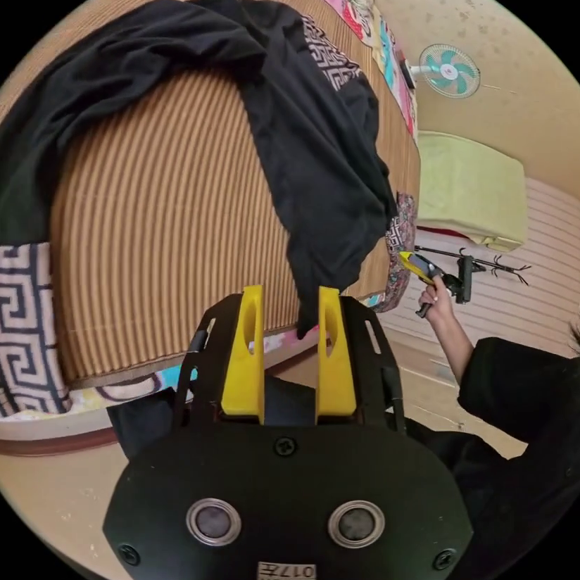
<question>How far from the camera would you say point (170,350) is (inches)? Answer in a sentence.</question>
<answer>From where the picture was taken, point (170,350) is about 7.8 inches away.</answer>
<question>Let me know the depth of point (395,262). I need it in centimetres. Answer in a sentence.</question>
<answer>From where the picture was taken, point (395,262) is about 79.9 centimetres away.</answer>
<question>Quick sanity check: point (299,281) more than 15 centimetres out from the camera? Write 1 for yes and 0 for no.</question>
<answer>1</answer>
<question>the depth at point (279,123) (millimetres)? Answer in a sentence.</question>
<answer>Point (279,123) appears at a camera distance of 227 millimetres.</answer>
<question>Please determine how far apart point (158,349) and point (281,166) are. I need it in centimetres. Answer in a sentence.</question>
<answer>Measured point to point, point (158,349) and point (281,166) are 28.8 centimetres apart.</answer>
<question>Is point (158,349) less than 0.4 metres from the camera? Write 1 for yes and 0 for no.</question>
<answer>1</answer>
